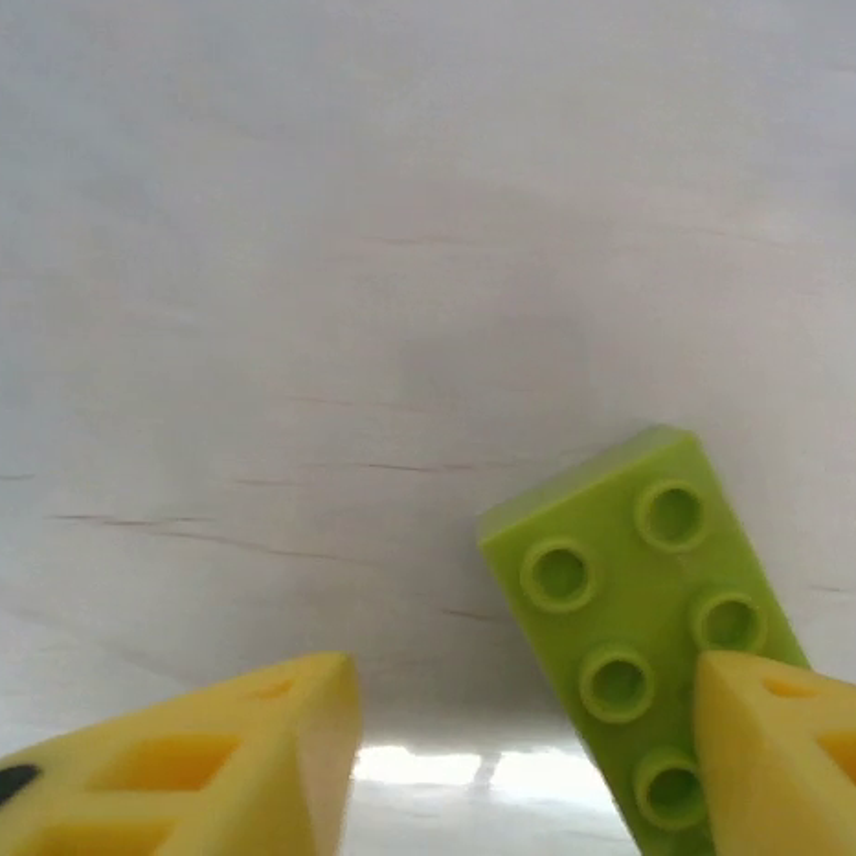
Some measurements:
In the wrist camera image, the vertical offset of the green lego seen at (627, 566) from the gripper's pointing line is 0.6 inches up.
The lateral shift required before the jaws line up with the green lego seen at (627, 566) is 0.5 inches to the right.
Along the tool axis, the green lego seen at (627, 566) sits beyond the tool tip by 0.3 inches.
